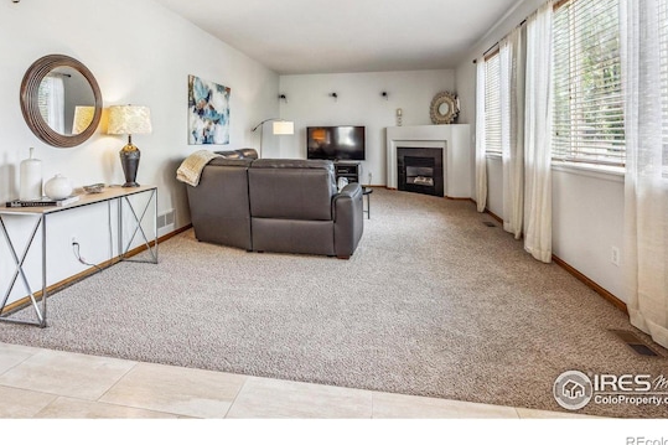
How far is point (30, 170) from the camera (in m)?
2.375
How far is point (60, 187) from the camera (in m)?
2.375
